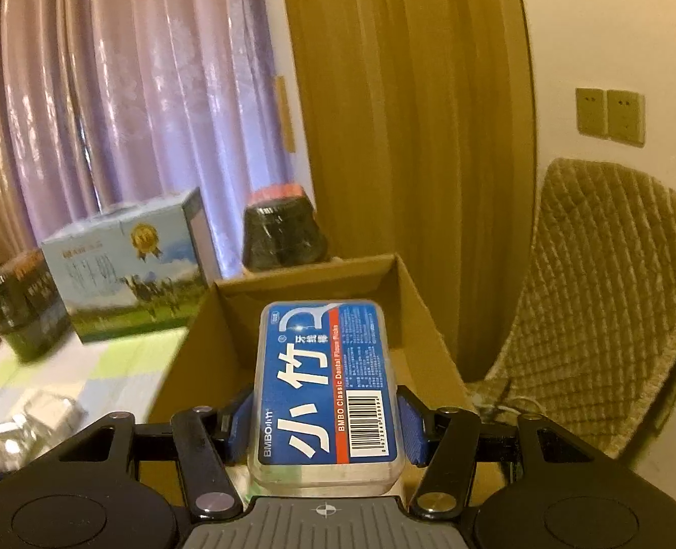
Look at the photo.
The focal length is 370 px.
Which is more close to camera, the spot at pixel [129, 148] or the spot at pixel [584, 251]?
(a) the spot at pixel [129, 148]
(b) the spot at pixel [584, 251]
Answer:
b
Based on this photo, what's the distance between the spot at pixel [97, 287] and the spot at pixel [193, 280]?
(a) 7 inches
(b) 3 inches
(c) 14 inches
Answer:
a
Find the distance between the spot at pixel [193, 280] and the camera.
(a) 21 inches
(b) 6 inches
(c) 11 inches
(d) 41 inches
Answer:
a
